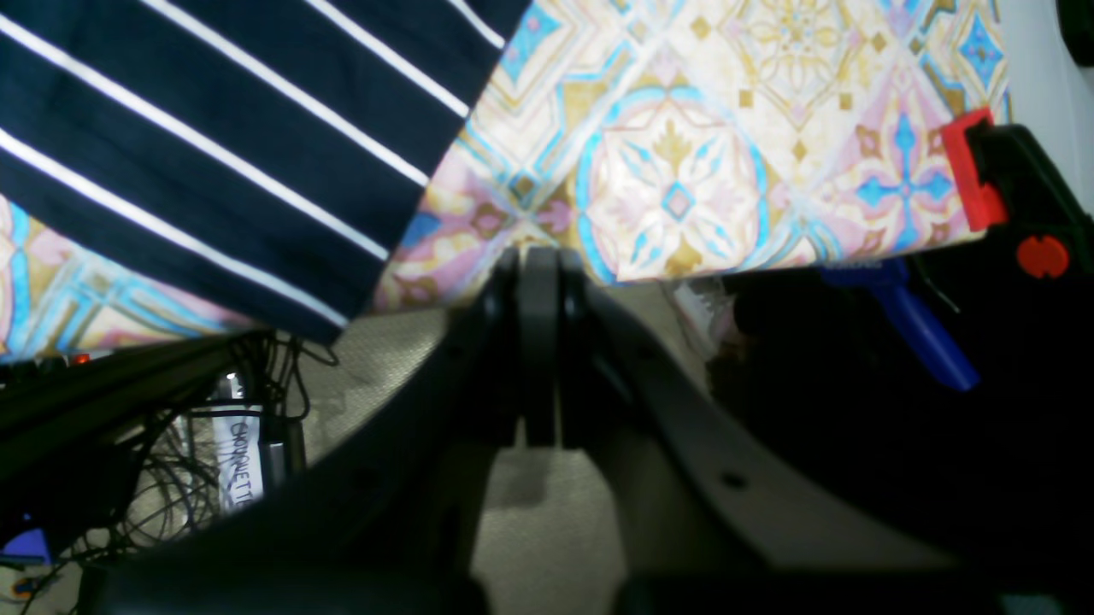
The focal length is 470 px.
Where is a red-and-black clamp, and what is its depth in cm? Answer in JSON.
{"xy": [992, 188], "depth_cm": 22.1}
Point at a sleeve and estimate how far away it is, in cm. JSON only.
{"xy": [214, 144], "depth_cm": 13.1}
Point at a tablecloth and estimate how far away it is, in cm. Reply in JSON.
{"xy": [683, 172], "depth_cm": 18.1}
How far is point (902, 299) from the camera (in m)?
0.299
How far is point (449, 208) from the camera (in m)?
0.154
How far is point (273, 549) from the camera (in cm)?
4.7
